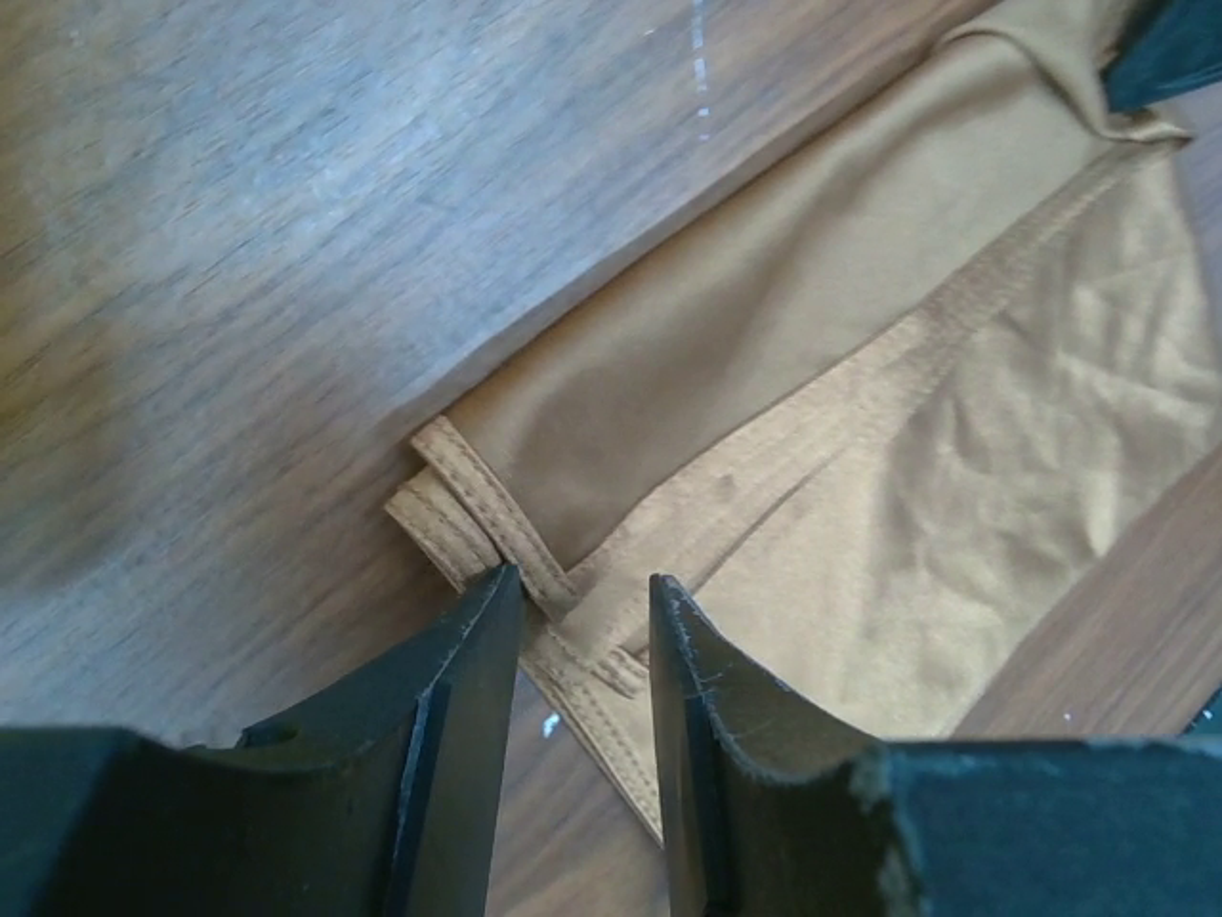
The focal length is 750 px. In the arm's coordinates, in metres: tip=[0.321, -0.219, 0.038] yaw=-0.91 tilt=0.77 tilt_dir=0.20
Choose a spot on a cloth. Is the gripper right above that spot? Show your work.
Cloth: at (871, 409)
Spot straight below the gripper: (550, 560)
Gap right in the image ~ 0.091 m
Gap up in the image ~ 0.031 m
Image right, in the arm's axes = (cos(yaw), sin(yaw)) = (cos(-0.91), sin(-0.91)) = (0.614, -0.790)
Image up, in the arm's axes = (-sin(yaw), cos(yaw)) = (0.790, 0.614)
Move = gap right * image right + gap up * image up = 0.091 * (0.614, -0.790) + 0.031 * (0.790, 0.614) = (0.080, -0.053) m
New position = tip + move = (0.321, -0.219) + (0.080, -0.053) = (0.401, -0.272) m
Distance to move = sqrt(0.080**2 + (-0.053)**2) = 0.096 m
Lined up (within 0.02 m)? 0.096 >= 0.02, so no
